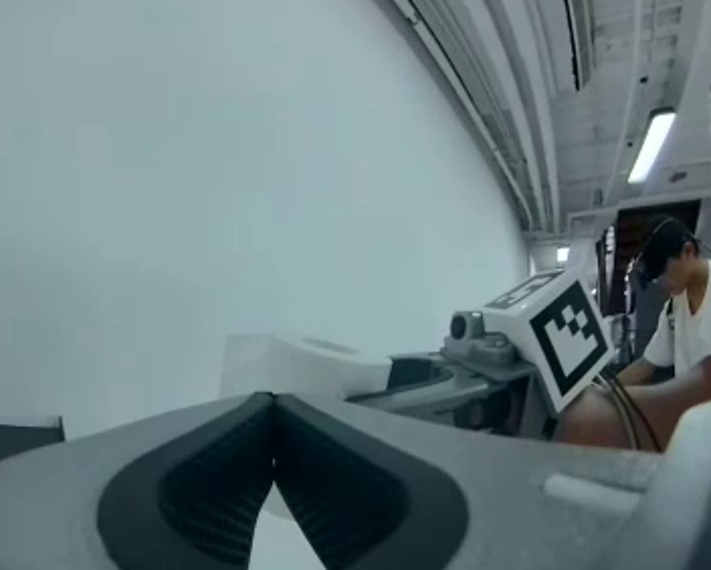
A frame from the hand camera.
what depth is pixel <360, 245> at
[m] Number only.
0.756
Of pixel <192, 275> and pixel <334, 43>, which has the smaller depth?
pixel <192, 275>
In the actual world, pixel <334, 43> is how far from pixel <360, 245>? [m] Number only.
0.565
Please give distance of pixel <499, 374> from pixel <544, 227>. [m] Number only.
3.981
Estimate the distance that separates pixel <350, 156> and pixel <192, 275>. [m] Number only.
0.507
